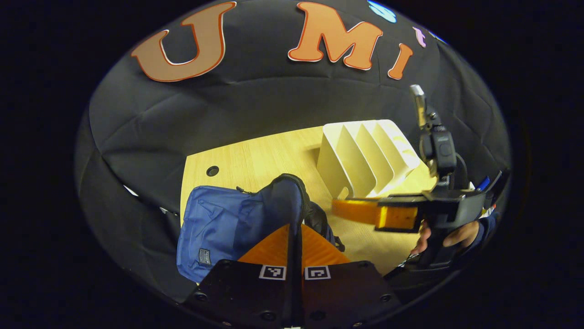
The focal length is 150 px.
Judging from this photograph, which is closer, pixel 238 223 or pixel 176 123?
pixel 238 223

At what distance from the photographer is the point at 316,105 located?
1.993 ft

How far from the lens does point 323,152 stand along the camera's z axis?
0.468 metres

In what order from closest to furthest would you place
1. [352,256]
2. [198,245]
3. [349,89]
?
[198,245]
[352,256]
[349,89]

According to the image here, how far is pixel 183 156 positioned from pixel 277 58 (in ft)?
2.087

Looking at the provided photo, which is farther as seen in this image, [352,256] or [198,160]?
[198,160]

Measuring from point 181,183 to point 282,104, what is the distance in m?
0.710

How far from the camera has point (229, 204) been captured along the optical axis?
357 mm

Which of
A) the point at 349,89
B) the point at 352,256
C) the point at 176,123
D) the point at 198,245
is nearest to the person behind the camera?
the point at 198,245

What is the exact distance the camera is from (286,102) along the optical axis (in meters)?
0.544

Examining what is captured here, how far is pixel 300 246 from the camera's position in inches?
3.89

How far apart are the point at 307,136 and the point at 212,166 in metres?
0.475

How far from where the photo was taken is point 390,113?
681mm

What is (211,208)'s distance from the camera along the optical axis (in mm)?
334

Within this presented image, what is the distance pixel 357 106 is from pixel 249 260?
0.778 meters

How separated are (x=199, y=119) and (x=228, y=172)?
0.888 feet

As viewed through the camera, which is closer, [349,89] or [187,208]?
[187,208]

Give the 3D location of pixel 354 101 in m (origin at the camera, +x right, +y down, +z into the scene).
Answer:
(0.306, -0.355, 0.595)

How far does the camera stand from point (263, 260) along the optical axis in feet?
0.258

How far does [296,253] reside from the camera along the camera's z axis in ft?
0.295

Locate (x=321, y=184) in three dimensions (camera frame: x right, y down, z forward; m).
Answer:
(0.111, 0.074, 0.520)

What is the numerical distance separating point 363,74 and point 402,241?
75.0cm

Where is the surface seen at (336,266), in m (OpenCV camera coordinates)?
(0.027, 0.068, 0.065)
